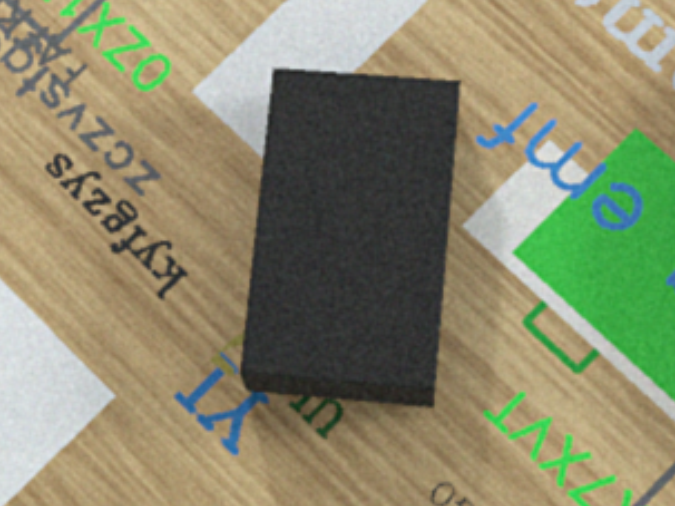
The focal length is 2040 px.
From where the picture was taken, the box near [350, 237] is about 611mm away.
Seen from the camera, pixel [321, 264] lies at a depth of 609mm.
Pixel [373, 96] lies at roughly 622mm from the camera.
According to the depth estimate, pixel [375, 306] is 605mm from the camera.
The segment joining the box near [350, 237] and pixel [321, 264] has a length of 12mm.
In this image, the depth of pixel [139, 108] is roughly 652mm.
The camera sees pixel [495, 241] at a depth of 637mm.
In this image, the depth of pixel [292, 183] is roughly 616mm.
